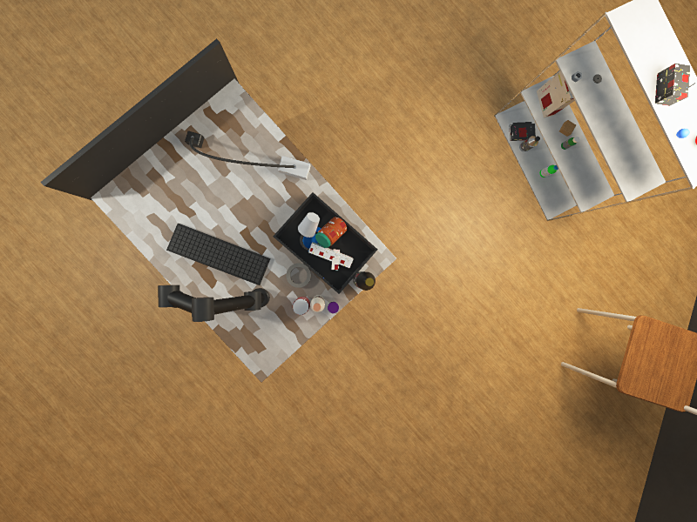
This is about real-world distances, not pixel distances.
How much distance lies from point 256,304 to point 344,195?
111.2 centimetres

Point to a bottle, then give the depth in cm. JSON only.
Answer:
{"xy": [363, 280], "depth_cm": 131.1}

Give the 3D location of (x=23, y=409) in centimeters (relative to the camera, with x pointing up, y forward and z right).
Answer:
(-89.7, 203.8, -196.1)

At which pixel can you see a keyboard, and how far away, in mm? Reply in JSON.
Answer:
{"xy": [218, 254], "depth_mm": 1495}

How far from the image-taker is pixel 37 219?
2.073 metres

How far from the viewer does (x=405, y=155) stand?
2.238m

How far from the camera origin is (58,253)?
6.811 ft

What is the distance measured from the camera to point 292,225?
153.1cm

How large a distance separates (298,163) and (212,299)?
0.735 metres

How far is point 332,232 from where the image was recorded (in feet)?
4.672

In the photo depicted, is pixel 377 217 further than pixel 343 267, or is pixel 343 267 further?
pixel 377 217

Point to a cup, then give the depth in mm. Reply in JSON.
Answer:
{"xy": [308, 224], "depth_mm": 1398}

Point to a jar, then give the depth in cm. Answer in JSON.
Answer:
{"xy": [331, 232], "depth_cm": 142.2}

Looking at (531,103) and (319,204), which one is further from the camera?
(531,103)

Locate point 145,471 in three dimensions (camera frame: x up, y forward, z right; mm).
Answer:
(-1299, 2074, -1251)

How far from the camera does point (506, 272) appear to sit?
2.262 m

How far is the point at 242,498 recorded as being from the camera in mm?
2108

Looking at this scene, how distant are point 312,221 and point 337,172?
92.1 centimetres

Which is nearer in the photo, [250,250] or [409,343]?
[250,250]

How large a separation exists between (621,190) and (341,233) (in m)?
1.429

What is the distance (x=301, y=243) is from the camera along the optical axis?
147.6 cm
